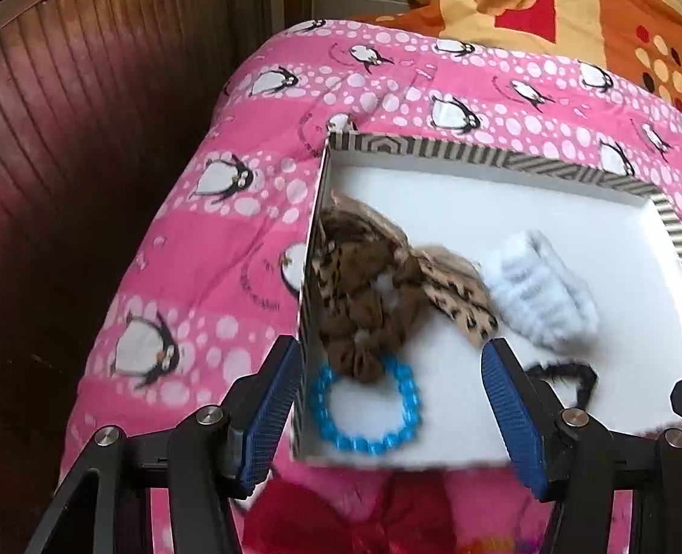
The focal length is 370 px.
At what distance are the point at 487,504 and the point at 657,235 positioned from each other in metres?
0.30

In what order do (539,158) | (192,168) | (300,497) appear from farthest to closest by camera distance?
(192,168) → (539,158) → (300,497)

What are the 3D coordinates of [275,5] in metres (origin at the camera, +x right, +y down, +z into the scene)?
(-0.139, -0.489, 0.538)

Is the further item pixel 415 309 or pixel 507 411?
pixel 415 309

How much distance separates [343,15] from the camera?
63.1cm

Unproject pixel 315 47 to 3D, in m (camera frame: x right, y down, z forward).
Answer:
(-0.037, -0.264, 0.369)

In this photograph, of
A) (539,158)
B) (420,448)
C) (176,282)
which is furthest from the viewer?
(539,158)

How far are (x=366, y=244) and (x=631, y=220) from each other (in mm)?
279

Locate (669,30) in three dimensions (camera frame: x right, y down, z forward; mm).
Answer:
(541, -420, 326)

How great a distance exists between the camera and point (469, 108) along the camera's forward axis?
1.098 feet

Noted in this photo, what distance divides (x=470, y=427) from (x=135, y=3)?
1.582ft

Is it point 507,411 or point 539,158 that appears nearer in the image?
point 507,411

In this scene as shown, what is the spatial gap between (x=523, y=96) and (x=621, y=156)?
0.441ft

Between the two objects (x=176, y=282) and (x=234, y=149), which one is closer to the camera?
(x=176, y=282)

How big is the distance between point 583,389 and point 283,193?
0.25 m

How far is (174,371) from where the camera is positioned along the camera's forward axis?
0.676 feet

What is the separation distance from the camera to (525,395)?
0.08 m

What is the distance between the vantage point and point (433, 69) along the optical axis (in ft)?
1.19

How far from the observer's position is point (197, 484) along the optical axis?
60 millimetres

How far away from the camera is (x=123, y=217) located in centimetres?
38.9

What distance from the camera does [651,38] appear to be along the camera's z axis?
33.5 centimetres

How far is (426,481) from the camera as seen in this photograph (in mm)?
175

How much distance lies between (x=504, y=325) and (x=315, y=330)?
0.12 m
